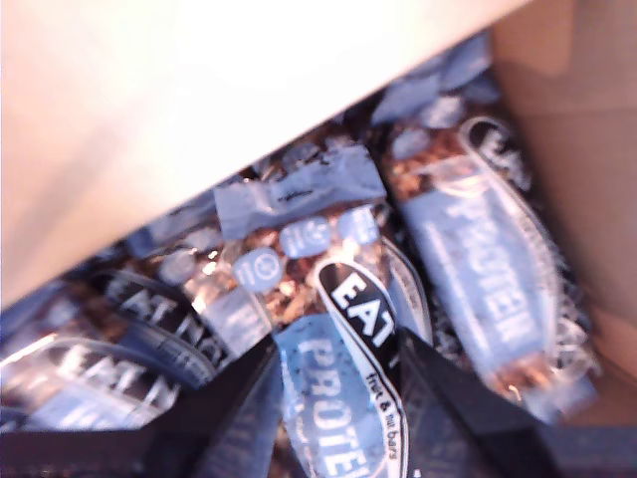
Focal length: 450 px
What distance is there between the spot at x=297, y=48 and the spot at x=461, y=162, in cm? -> 8.0 cm.
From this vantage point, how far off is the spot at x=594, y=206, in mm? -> 127 mm.
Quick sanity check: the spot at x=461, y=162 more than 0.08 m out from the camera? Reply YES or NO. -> YES.
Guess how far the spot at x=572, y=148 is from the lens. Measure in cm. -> 12.0 cm.
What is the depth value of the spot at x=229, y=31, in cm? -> 6.3 cm.
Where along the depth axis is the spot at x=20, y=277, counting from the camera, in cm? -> 7.9 cm.
